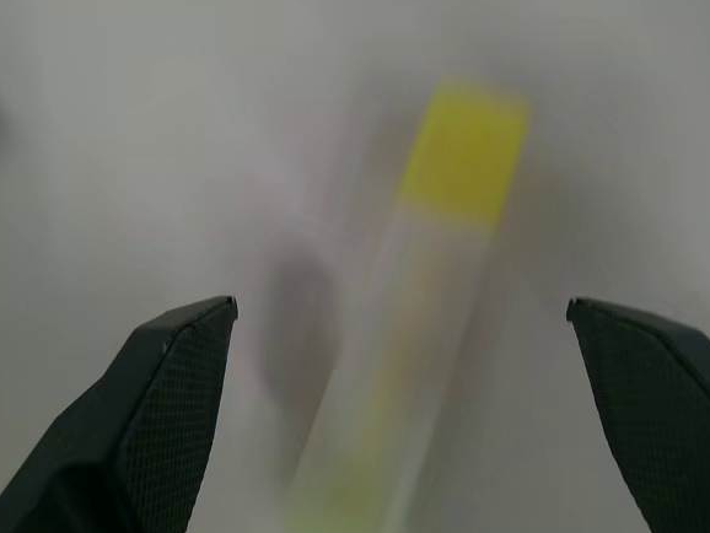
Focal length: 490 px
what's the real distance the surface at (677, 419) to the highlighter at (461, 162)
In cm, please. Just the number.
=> 6.3
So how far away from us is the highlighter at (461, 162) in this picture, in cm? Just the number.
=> 10.7
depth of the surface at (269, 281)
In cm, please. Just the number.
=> 11.8
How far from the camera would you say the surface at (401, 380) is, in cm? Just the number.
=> 9.7
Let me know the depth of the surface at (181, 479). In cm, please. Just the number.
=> 7.1
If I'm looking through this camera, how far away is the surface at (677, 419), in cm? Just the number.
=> 6.8
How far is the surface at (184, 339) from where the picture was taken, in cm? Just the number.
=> 7.4
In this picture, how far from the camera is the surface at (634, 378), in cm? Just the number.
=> 7.7
